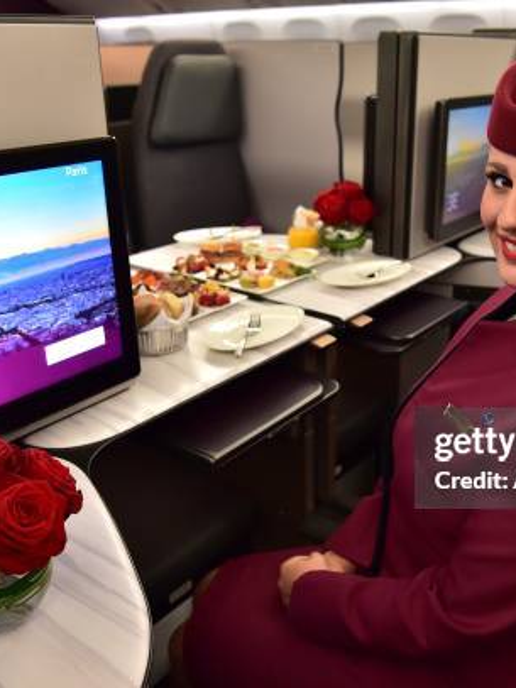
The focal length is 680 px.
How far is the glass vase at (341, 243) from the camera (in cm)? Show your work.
Edge pixels: (320, 239), (368, 240)
True size: about 16.0 cm
Apparent size = sqrt((368 - 320)^2 + (240 - 239)^2) = 48 px
Depth = focal length * true size / apparent size = 680 * 16.0 / 48 = 226.7 cm
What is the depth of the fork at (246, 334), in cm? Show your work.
Edge pixels: (259, 313), (238, 356)
True size: about 11.7 cm
Apparent size = sqrt((259 - 238)^2 + (356 - 313)^2) = 48 px
Depth = focal length * true size / apparent size = 680 * 11.7 / 48 = 165.7 cm
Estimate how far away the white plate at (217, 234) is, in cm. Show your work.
Edge pixels: (174, 240), (262, 229)
True size: about 33.4 cm
Apparent size = sqrt((262 - 174)^2 + (240 - 229)^2) = 89 px
Depth = focal length * true size / apparent size = 680 * 33.4 / 89 = 255.2 cm
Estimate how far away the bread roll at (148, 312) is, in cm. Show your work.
Edge pixels: (145, 293), (145, 326)
True size: about 7.3 cm
Apparent size = 326 - 293 = 33 px
Depth = focal length * true size / apparent size = 680 * 7.3 / 33 = 150.4 cm
